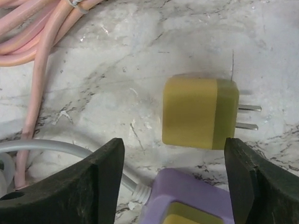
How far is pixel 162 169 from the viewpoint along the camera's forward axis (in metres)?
0.206

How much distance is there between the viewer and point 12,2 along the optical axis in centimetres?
15.7

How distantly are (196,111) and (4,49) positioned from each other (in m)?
0.125

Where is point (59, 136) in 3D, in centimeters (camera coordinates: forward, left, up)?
(20.9, 6.5, -1.8)

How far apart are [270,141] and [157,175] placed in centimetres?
8.8

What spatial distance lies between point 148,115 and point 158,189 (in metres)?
0.051

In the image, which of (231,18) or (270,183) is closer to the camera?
(270,183)

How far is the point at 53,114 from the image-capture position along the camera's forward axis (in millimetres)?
203

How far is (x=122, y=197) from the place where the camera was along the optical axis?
22.2 cm

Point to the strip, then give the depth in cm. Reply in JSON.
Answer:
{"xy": [186, 197], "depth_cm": 18.0}

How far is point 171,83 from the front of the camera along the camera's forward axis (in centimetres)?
15.9

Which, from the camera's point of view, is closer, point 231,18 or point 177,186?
point 231,18

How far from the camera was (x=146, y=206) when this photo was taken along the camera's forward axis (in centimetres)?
18.9

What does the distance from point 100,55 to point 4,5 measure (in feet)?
0.187

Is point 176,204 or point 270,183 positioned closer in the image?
point 270,183

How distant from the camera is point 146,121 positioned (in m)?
0.193

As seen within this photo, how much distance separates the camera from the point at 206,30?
163 millimetres

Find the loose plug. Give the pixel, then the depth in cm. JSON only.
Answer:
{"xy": [201, 112], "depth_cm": 15.5}

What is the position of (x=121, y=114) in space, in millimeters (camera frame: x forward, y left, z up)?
(194, 19, -2)
